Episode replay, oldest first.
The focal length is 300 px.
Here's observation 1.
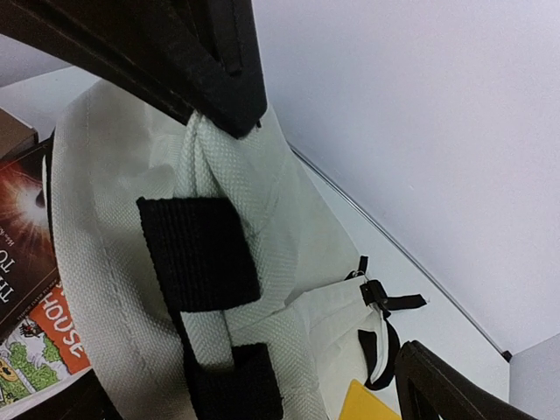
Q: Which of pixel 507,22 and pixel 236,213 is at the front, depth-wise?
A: Pixel 236,213
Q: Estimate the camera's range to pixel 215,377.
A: 64 millimetres
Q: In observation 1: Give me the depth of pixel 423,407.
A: 74 millimetres
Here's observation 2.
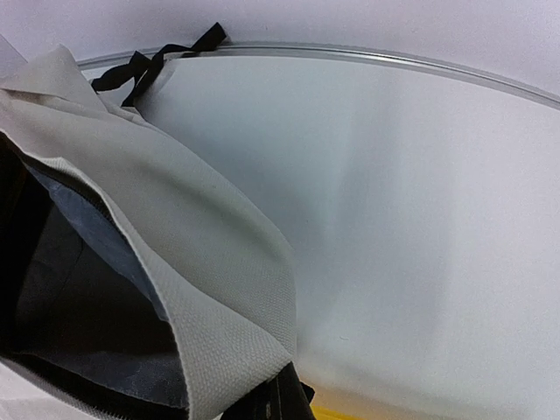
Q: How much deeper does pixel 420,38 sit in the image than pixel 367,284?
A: 66 millimetres
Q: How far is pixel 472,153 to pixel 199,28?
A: 371 millimetres
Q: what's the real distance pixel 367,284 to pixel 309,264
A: 47 millimetres
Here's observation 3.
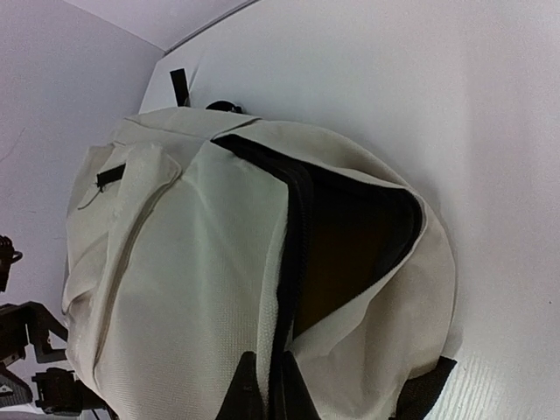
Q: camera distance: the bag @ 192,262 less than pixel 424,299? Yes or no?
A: Yes
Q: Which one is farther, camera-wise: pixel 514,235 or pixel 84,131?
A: Pixel 84,131
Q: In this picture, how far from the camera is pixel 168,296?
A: 136 millimetres
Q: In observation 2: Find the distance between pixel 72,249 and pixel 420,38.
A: 420 millimetres
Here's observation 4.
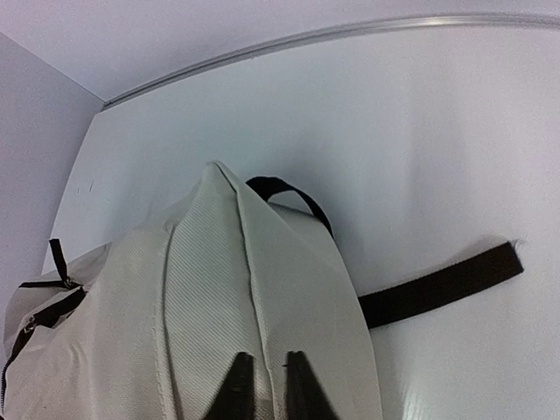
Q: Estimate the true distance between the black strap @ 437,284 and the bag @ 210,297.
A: 163 millimetres
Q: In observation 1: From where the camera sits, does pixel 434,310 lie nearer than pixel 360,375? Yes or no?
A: No
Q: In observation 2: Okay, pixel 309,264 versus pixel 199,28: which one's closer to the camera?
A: Pixel 309,264
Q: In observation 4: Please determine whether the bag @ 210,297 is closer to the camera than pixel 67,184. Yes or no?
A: Yes
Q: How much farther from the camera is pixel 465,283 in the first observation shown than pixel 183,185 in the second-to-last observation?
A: 366 millimetres
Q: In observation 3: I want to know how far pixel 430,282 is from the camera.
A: 174 millimetres
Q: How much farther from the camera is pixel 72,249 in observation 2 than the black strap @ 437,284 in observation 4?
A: 36 millimetres
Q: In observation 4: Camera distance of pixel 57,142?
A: 569 millimetres
